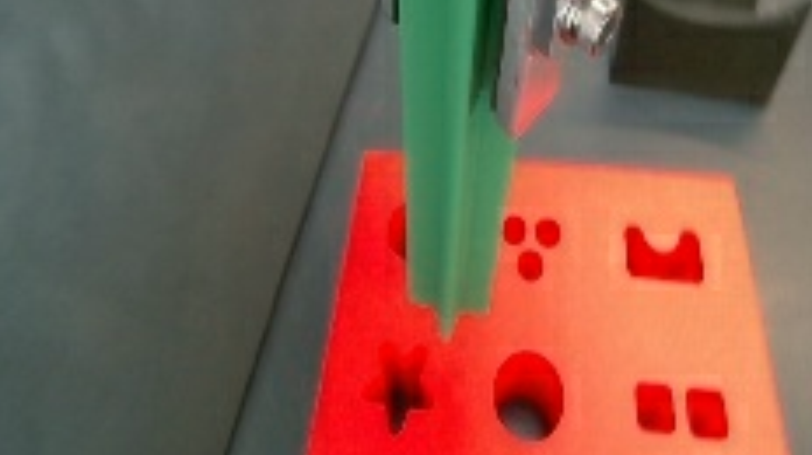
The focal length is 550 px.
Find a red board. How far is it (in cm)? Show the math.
Location: (624, 348)
Endpoints: (323, 376), (771, 376)
Span in pixels = 771 − 323 = 448 px
Physical span ≈ 22.8 cm
Depth = focal length × physical span / span in pixels = 550 × 22.8 / 448 = 28.0 cm
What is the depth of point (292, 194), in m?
0.387
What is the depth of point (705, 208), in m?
0.322
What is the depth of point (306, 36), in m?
0.427
